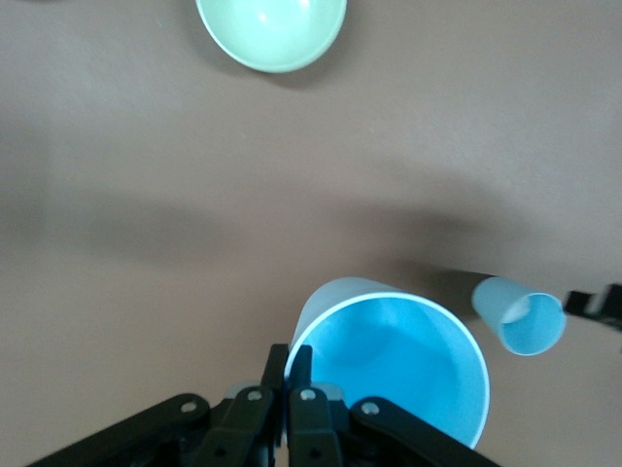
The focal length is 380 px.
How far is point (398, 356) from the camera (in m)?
0.203
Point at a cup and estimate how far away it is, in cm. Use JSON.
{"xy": [526, 316], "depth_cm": 44.4}
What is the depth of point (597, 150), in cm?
45.8
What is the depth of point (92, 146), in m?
0.401
